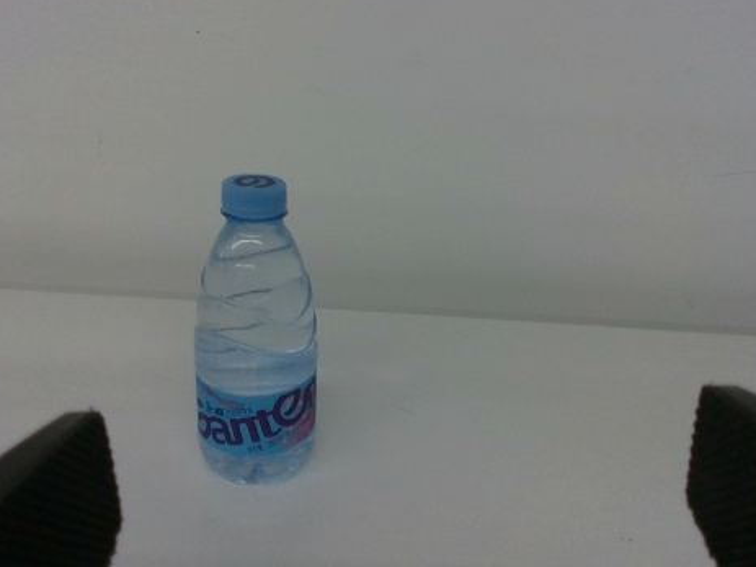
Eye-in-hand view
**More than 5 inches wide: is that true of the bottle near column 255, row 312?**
no

